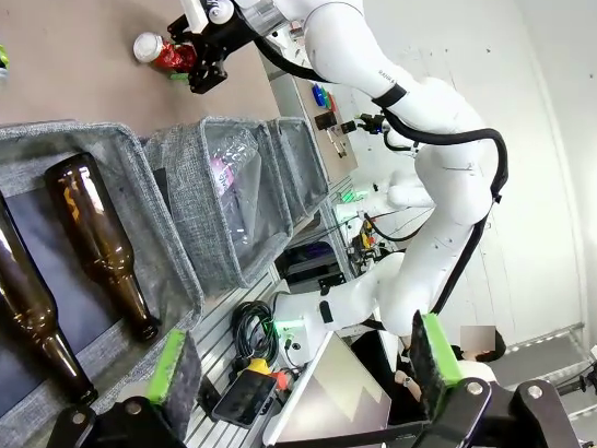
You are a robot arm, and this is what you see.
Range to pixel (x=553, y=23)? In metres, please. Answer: 2.232 metres or so.
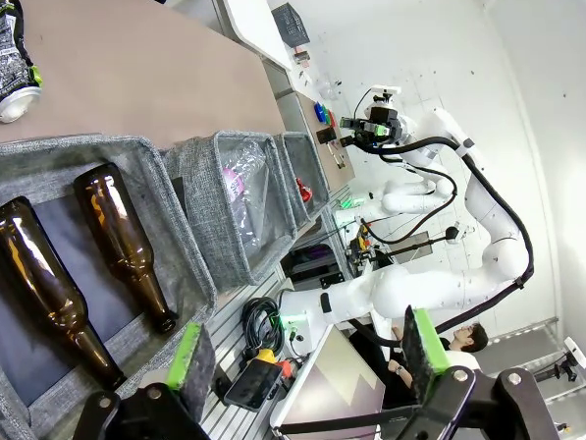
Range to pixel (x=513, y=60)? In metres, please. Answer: 2.640 metres or so.
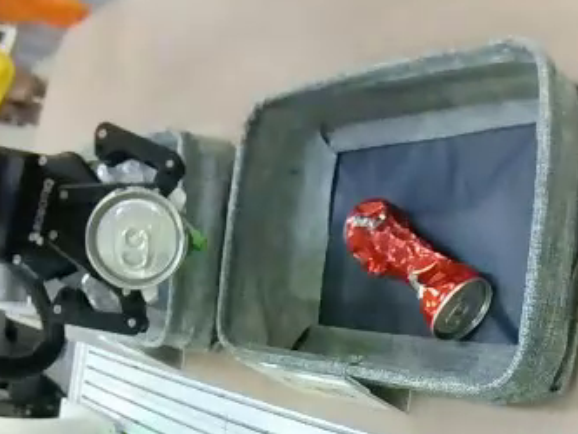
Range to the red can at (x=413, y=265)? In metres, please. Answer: 0.441 metres or so.
